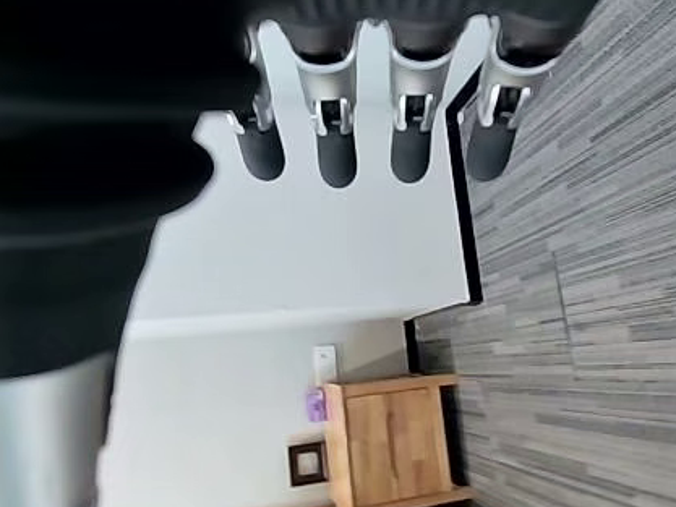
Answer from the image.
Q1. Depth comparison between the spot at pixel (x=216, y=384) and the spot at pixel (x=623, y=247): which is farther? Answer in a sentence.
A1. The spot at pixel (x=216, y=384) is the more distant one.

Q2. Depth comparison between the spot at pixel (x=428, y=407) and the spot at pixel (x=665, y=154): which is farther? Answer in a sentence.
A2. The spot at pixel (x=428, y=407) is the more distant one.

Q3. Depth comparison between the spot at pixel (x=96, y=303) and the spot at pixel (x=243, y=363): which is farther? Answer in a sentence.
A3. The spot at pixel (x=243, y=363) is the more distant one.

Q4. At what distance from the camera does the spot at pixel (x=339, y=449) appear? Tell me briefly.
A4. 1.40 m from the camera.

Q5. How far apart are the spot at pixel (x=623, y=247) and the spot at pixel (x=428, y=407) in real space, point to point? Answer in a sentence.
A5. My estimate is 0.71 m.

